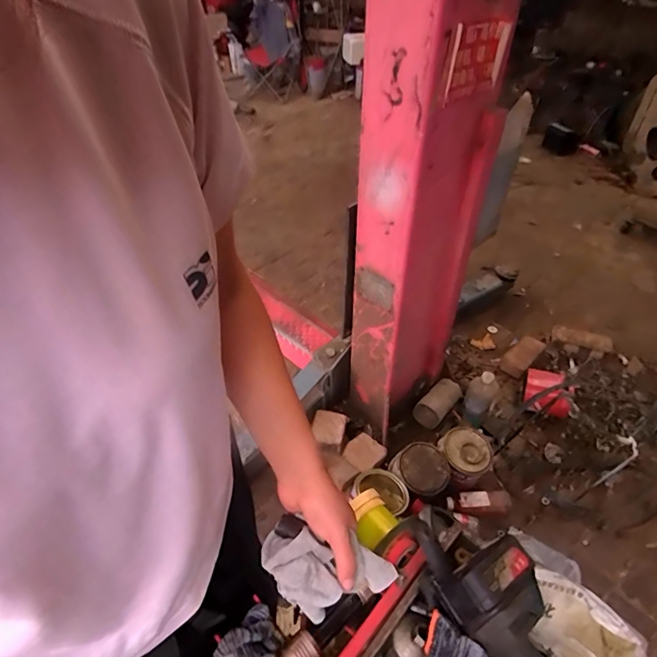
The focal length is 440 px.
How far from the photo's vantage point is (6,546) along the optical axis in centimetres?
20.2

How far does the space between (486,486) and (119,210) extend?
143.5 centimetres

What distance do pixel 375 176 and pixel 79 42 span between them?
90.9 cm

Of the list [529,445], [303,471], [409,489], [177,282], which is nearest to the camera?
[177,282]

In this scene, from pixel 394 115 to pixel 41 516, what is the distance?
3.043 ft

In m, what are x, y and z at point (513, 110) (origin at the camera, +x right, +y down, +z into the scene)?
(0.486, -0.572, 1.155)

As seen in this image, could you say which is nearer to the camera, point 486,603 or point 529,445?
point 486,603

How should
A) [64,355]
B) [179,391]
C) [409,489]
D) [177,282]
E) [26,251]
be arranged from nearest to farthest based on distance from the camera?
[26,251] → [64,355] → [177,282] → [179,391] → [409,489]

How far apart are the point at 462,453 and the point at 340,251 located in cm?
144.6

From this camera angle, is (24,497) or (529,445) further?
(529,445)

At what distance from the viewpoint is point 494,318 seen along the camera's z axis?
6.919 feet

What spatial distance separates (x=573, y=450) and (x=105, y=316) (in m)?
1.642

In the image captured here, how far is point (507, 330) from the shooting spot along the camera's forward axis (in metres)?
1.939

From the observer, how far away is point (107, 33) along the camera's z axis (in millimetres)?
181

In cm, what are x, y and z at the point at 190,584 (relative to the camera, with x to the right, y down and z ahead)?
(-13.4, 24.9, 42.8)

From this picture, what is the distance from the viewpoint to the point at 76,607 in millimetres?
275

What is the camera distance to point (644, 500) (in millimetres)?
1328

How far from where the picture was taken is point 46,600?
24.2cm

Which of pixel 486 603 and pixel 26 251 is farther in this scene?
pixel 486 603

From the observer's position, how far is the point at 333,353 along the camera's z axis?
1541mm

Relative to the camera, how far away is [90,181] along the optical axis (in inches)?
7.38

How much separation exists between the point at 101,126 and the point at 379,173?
898 millimetres

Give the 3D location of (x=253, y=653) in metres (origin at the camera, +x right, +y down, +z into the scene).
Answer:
(-0.087, 0.377, 0.510)
